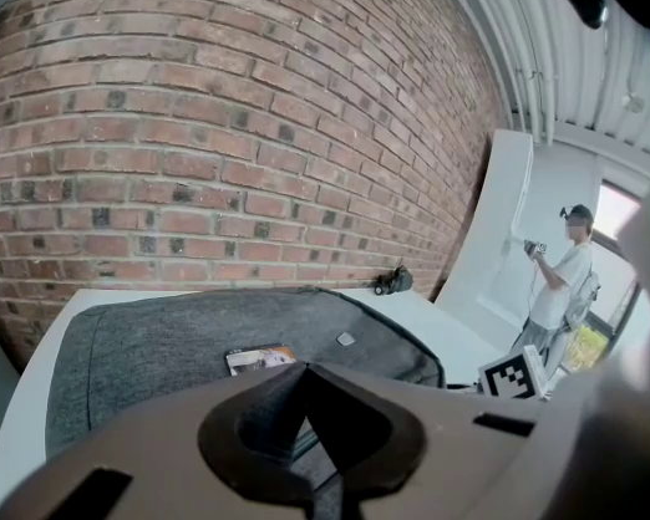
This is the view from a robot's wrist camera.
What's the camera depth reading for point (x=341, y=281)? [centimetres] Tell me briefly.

Point (x=341, y=281) has a depth from the camera of 69.7 cm.

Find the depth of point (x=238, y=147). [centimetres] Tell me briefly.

The estimated depth of point (x=238, y=147) from the camera is 34.1 cm.

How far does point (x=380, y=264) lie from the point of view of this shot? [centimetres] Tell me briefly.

Point (x=380, y=264) has a depth from the camera of 79.5 cm.

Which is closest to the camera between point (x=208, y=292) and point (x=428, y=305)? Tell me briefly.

Of point (x=428, y=305) and point (x=208, y=292), the one nearer the lens is point (x=208, y=292).

